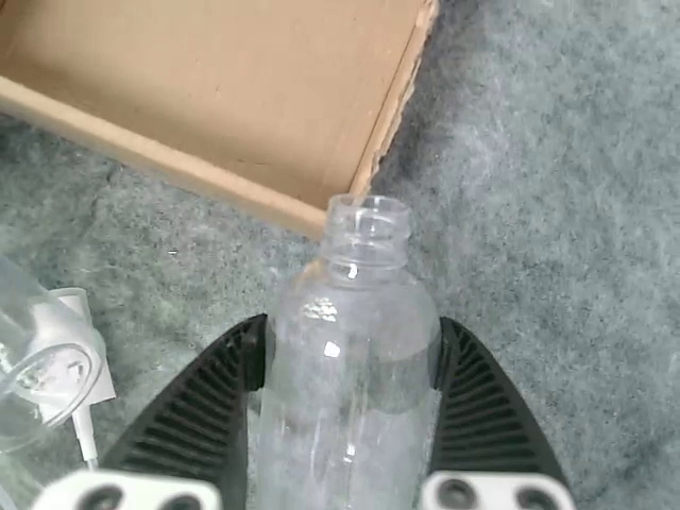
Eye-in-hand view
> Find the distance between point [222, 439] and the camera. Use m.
0.091 metres
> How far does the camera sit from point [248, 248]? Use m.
0.181 metres
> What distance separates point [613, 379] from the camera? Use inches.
7.3 inches
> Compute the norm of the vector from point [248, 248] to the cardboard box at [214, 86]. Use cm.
6.4 centimetres
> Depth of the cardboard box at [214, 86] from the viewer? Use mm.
186 millimetres
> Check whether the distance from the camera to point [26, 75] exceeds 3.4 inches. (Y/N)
Y
